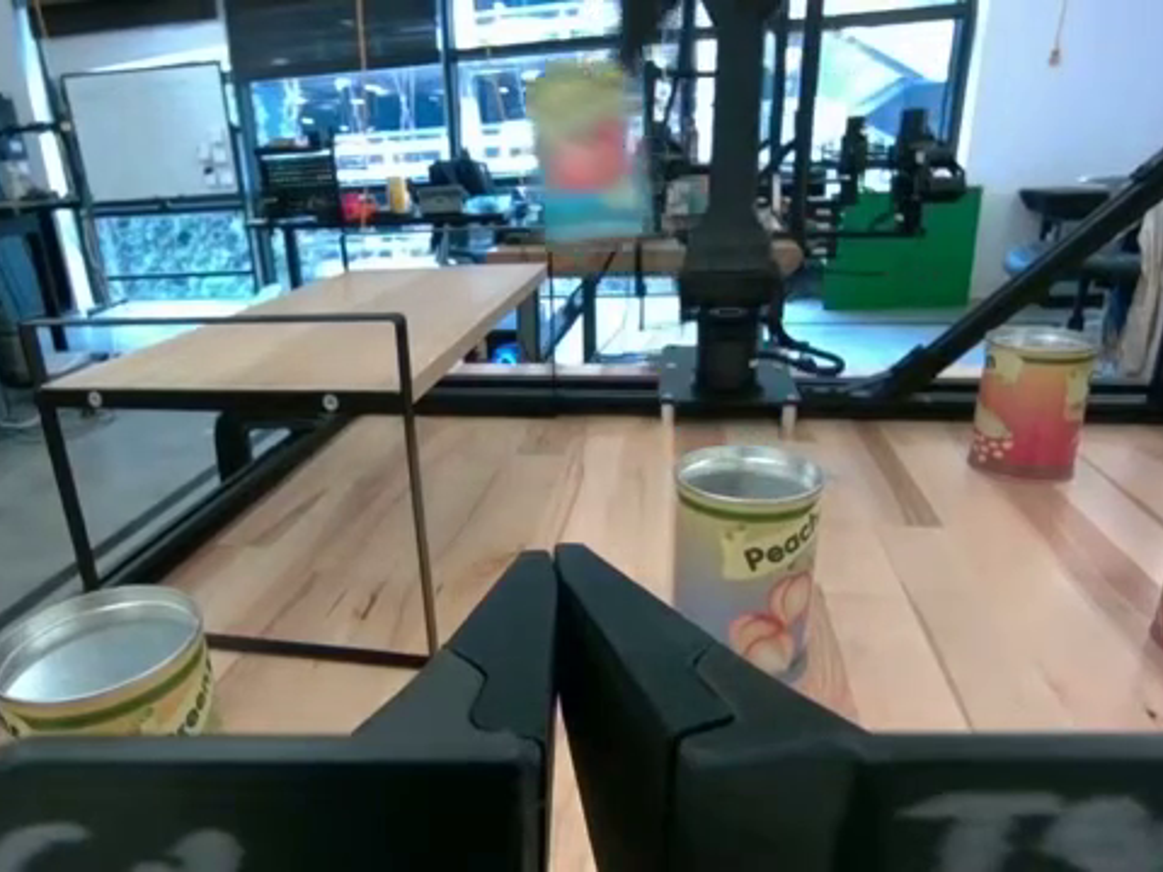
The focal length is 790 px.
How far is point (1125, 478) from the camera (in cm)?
56.2
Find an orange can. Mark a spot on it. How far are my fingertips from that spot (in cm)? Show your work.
Where the fingertips would meet: at (548, 582), depth ≈ 11.0 cm
Orange can: at (1040, 359), depth ≈ 53.5 cm
Forward = object depth − fingertip depth = 53.5 − 11.0 = 42.5 cm
Right of the fingertips ≈ 37.9 cm
Down from the fingertips ≈ -7.8 cm
Distance = √(forward² + right² + down²) = √(42.5² + 37.9² + (-7.8)²) = 57.5 cm
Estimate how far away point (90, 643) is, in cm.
27.5
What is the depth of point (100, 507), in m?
2.617
